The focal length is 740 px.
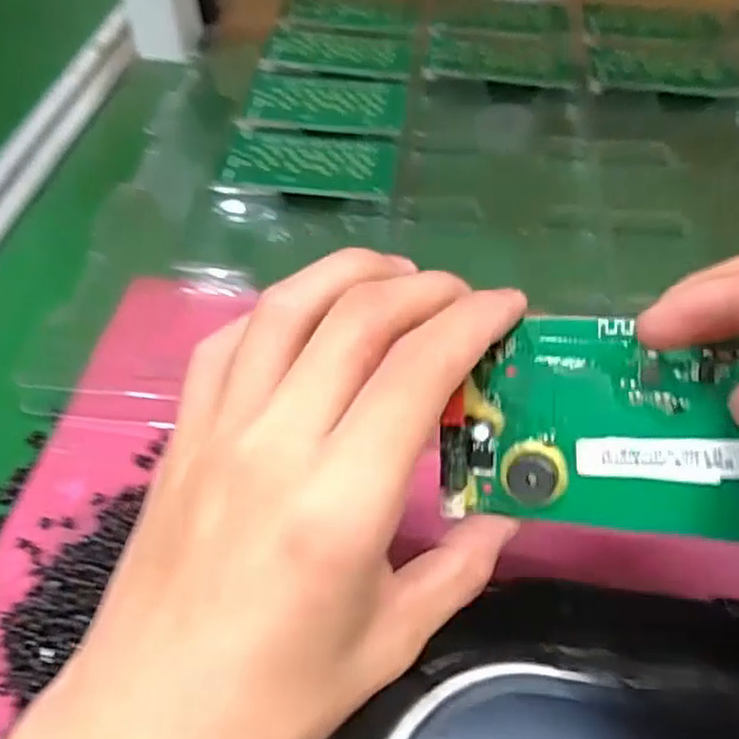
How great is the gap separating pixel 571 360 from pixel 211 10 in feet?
1.604

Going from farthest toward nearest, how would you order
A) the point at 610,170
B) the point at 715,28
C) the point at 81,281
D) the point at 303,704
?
the point at 715,28 → the point at 610,170 → the point at 81,281 → the point at 303,704

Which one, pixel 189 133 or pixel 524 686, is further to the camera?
pixel 189 133

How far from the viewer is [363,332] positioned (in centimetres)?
17.8

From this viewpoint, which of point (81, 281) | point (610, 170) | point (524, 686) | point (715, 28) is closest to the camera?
point (524, 686)

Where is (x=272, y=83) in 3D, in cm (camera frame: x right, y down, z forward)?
(-6.7, -19.8, 51.2)

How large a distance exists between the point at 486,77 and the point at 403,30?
8.8 cm

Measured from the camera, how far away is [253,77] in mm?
517

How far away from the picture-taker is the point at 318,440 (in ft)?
0.547

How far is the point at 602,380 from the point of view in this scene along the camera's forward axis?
203 millimetres

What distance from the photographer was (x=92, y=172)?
0.467m

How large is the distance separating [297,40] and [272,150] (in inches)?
5.55

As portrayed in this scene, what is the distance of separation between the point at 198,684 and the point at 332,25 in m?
0.523

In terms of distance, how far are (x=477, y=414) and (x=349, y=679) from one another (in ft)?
0.264

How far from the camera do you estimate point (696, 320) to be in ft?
0.585

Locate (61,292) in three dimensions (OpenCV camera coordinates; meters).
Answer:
(-0.165, -0.041, 0.397)

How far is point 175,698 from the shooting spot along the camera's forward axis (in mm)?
163

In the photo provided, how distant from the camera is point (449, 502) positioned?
219 mm

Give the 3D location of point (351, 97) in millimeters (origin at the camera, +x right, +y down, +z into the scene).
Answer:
(-13, -185, 504)

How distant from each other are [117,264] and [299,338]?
10.18 inches

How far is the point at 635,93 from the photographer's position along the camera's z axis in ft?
1.682

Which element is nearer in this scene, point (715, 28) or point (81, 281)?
point (81, 281)

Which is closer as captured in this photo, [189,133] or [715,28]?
[189,133]
